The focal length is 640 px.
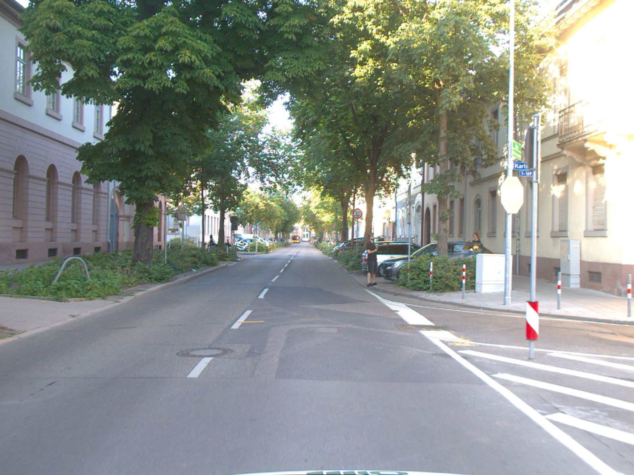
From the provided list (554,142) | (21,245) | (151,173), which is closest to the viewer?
(151,173)

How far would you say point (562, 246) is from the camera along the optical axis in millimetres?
20763

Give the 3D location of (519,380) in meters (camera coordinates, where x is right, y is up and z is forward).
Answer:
(2.32, -1.56, 7.32)

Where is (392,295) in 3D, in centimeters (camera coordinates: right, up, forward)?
(230, -170, 1952)

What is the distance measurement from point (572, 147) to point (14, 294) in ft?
53.6

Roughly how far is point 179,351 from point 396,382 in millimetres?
3374

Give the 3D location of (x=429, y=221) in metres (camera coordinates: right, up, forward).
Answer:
(7.95, 1.06, 44.93)

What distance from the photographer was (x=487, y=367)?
318 inches

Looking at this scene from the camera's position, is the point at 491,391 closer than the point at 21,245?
Yes

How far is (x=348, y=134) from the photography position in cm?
3336

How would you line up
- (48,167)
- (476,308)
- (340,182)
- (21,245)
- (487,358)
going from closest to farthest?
(487,358), (476,308), (21,245), (48,167), (340,182)

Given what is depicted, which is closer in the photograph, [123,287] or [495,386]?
[495,386]

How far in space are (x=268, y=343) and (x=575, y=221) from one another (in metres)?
14.5

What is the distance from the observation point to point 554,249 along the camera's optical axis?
22375mm

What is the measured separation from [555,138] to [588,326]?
11.5 meters

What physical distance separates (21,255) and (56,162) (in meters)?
5.14

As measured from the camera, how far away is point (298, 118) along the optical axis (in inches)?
1190

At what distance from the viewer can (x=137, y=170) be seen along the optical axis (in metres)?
21.3

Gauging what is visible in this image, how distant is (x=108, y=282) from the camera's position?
1656cm

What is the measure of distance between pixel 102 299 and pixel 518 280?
46.5ft

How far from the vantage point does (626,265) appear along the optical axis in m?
17.5

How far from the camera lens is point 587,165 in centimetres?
1986

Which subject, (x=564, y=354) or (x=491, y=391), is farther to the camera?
(x=564, y=354)
